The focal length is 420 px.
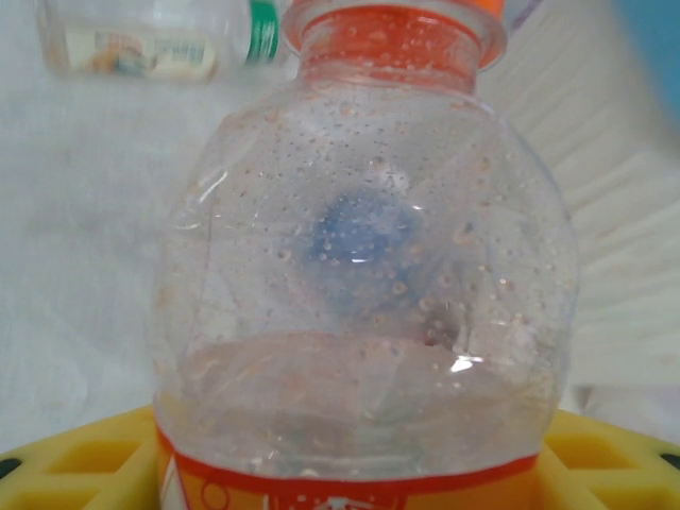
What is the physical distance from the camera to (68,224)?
220 mm

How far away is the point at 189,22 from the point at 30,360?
206 mm

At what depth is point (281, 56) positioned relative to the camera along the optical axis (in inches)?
11.04

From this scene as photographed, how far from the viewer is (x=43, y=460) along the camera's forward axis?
2.45 inches

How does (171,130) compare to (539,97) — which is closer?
(539,97)

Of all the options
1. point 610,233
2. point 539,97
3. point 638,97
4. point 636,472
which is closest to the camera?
point 636,472

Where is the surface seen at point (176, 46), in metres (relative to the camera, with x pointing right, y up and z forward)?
(-0.090, 0.120, 0.236)

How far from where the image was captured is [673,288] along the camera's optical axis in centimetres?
15.3

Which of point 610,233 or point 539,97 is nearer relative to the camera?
point 610,233

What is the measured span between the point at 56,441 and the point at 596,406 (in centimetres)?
36.7

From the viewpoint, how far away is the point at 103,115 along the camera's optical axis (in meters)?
0.247

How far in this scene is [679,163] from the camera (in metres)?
0.133

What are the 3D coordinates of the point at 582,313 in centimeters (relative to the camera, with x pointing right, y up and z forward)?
(11.3, -2.6, 18.9)

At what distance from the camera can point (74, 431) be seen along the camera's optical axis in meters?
0.070

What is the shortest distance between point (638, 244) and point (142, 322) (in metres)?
0.227

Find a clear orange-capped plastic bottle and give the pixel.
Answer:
[361,267]

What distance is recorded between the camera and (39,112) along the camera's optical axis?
0.763ft

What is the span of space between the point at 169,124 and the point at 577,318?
0.833 feet
